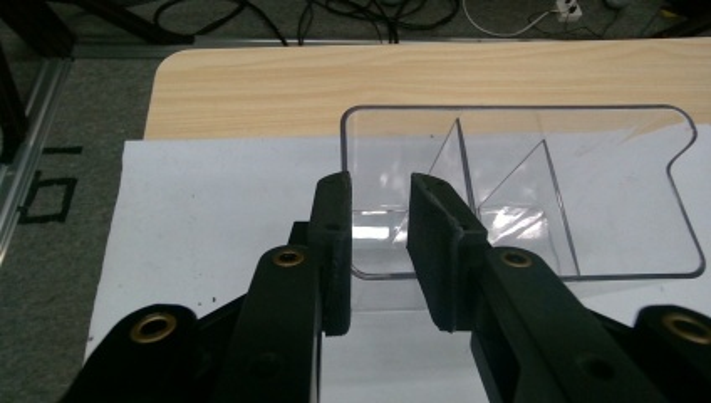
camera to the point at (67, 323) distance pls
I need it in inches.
30.1

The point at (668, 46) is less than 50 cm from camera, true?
Yes.

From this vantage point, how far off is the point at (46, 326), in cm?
76.1

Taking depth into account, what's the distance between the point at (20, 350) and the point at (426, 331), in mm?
938

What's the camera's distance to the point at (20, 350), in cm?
74.3

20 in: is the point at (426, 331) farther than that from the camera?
No.

